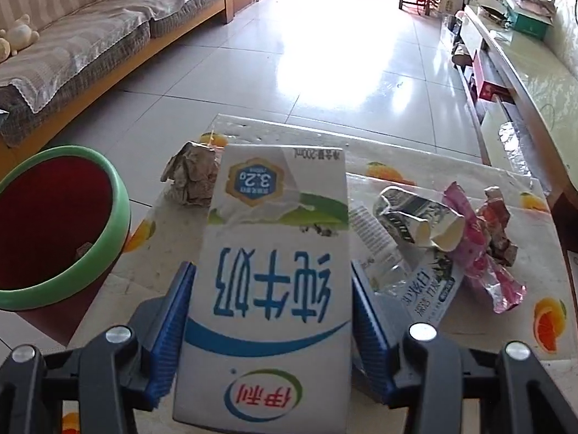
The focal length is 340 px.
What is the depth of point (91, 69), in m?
1.065
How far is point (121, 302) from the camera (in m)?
0.288
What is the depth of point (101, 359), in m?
0.064
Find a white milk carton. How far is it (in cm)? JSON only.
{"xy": [265, 365], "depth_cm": 8.6}
